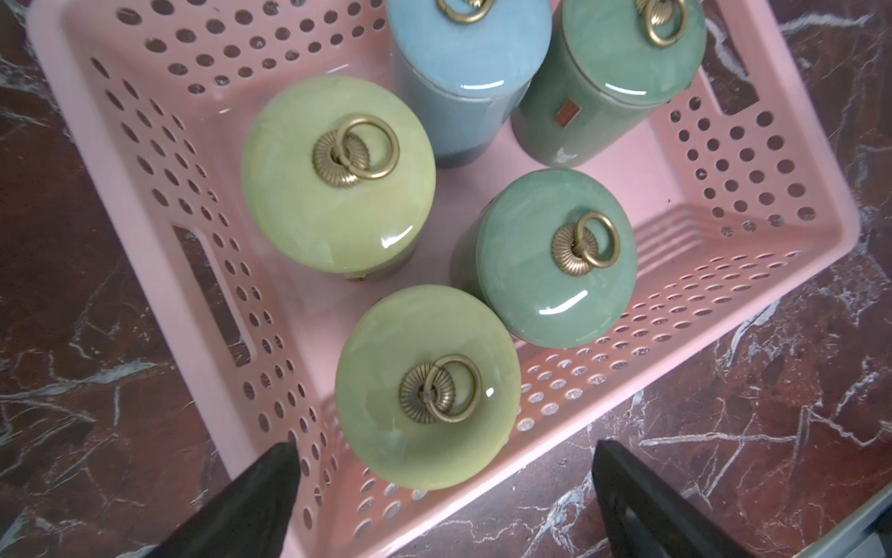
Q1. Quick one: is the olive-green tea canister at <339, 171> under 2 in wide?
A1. No.

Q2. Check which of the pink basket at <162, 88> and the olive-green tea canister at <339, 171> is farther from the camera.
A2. The pink basket.

